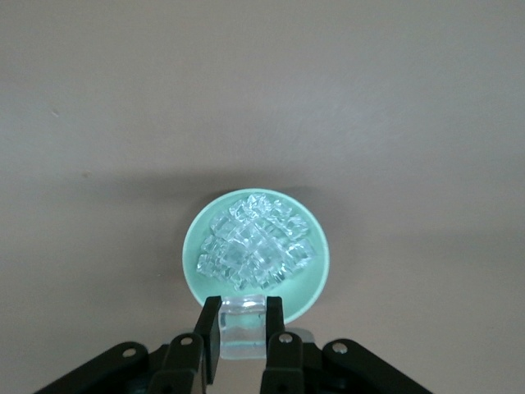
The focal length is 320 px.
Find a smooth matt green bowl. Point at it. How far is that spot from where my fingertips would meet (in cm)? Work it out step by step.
Where the fingertips would meet: pixel (243, 314), depth ≈ 16.4 cm
Smooth matt green bowl: pixel (301, 289), depth ≈ 30.4 cm
Forward = object depth − fingertip depth = 30.4 − 16.4 = 14.0 cm
Right of the fingertips ≈ 4.6 cm
Down from the fingertips ≈ 2.7 cm
Distance = √(forward² + right² + down²) = √(14.0² + 4.6² + 2.7²) = 15.0 cm
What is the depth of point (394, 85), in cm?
31.4
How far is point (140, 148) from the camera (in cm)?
32.9
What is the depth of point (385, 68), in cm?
31.1
